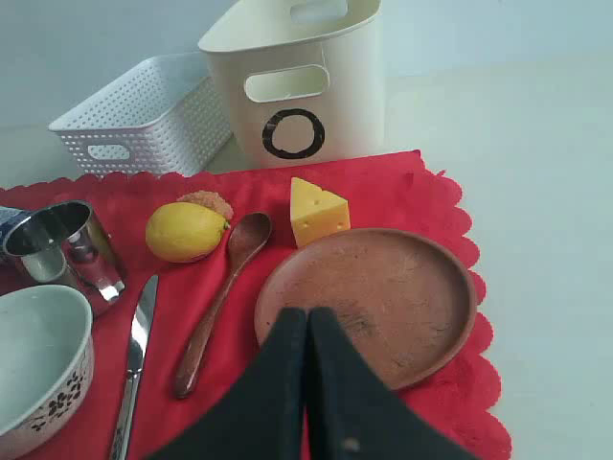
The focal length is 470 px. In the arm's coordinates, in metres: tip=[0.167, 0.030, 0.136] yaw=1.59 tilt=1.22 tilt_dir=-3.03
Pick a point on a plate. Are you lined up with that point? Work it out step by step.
Plate: at (383, 298)
Spot straight below the gripper: below the image
Error right in the image ≈ 0.020 m
Error up in the image ≈ 0.139 m
Image right, in the arm's axes = (cos(yaw), sin(yaw)) = (cos(1.59), sin(1.59)) = (-0.019, 1.000)
Image up, in the arm's axes = (-sin(yaw), cos(yaw)) = (-1.000, -0.019)
Move = error right · image right + error up · image up = 0.020 · (-0.019, 1.000) + 0.139 · (-1.000, -0.019) = (-0.139, 0.017) m
Goal = tip + move = (0.167, 0.030) + (-0.139, 0.017) = (0.028, 0.047) m
Distance to move = √((-0.139)² + 0.017²) = 0.140 m
Lined up (within 0.02 m)? 0.140 ≥ 0.02, so no
